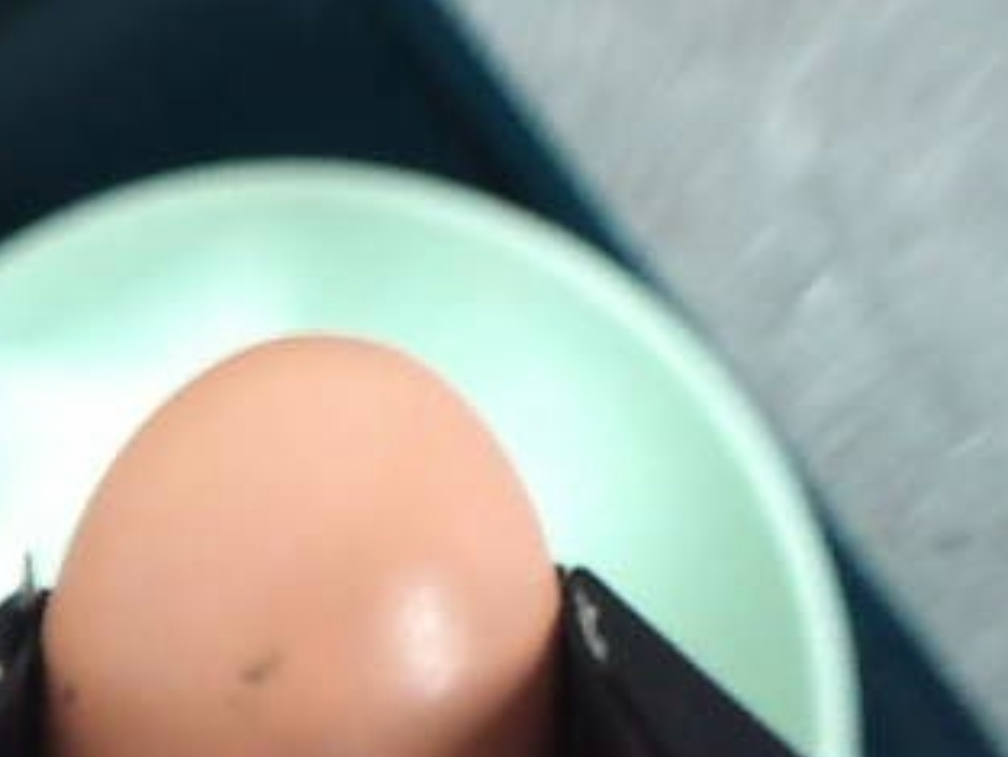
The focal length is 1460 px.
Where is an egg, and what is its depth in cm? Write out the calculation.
Pixel: (301, 687)
Opposite edges: (49, 694), (549, 694)
Apparent size = 549 - 49 = 500 px
True size: about 3.8 cm
Distance = focal length * true size / apparent size = 1460 * 3.8 / 500 = 11.1 cm
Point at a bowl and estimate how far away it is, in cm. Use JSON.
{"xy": [674, 507], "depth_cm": 19.2}
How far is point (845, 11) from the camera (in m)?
0.256
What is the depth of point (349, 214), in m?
0.188
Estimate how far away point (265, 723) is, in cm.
10.3
